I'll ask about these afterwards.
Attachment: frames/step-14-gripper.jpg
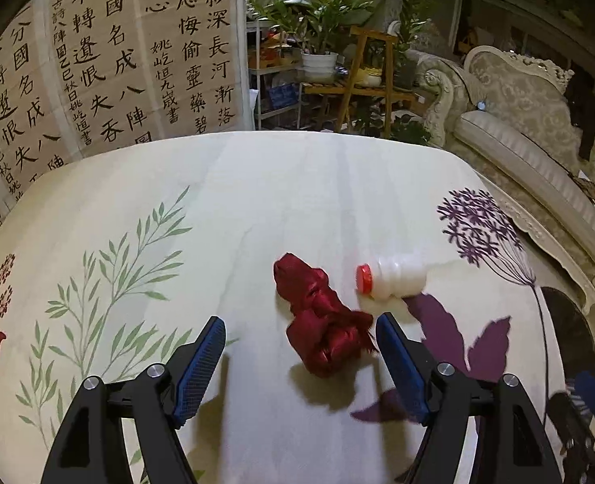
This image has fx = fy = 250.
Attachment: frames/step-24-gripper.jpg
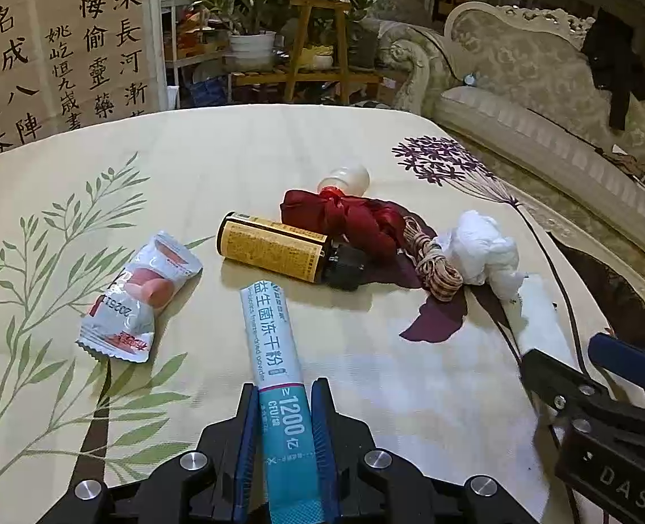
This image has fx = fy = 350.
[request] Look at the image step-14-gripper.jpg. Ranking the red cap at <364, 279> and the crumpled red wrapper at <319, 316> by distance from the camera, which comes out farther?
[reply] The red cap sits farther back.
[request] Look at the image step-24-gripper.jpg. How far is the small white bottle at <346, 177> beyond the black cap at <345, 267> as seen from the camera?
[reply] 4.7 centimeters.
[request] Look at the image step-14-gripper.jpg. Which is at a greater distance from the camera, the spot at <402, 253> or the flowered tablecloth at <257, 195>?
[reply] The flowered tablecloth at <257, 195> is more distant.
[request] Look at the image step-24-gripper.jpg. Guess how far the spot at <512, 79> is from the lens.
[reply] 155.2 centimeters, roughly.
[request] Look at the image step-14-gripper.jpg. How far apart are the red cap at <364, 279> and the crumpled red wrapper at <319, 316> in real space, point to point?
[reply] It comes to 3.9 centimeters.
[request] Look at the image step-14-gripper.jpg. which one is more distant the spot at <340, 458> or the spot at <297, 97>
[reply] The spot at <297, 97>, I'd say.
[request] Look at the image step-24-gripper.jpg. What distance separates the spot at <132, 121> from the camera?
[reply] It's about 32.3 centimeters away.
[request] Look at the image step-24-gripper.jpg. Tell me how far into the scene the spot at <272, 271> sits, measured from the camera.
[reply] That's 16.8 centimeters.
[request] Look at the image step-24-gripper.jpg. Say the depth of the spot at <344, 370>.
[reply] I'd estimate 13.6 centimeters.
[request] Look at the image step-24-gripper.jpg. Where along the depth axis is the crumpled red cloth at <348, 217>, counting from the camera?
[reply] Around 16.8 centimeters.
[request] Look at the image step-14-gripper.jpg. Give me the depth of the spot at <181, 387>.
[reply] Around 6.5 centimeters.
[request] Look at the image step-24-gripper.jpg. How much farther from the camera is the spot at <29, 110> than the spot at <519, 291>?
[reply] Just about 36.7 centimeters.
